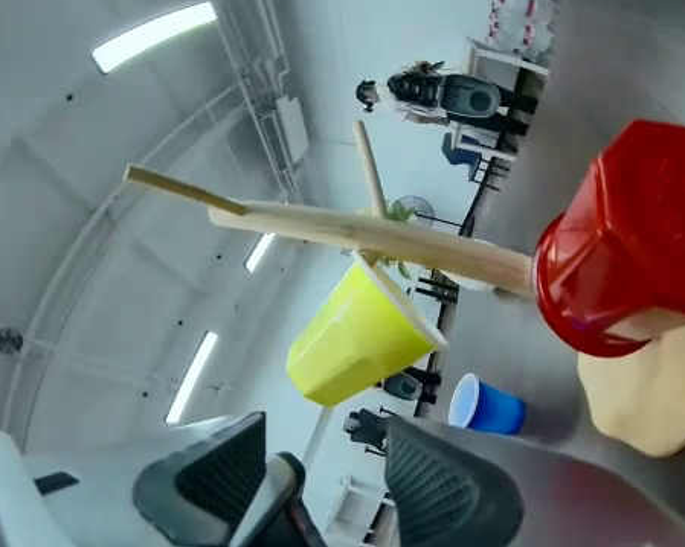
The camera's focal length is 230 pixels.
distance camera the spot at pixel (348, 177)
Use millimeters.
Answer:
3940 millimeters from the camera.
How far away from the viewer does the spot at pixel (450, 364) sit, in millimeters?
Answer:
It's 561 millimeters away.
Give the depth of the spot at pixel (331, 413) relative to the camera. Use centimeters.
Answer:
About 309.5 centimeters from the camera.
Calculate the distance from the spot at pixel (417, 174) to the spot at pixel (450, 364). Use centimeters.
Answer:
roughly 343.5 centimeters
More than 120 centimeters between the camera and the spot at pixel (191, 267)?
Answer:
Yes
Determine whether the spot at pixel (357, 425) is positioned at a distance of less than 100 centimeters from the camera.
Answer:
No
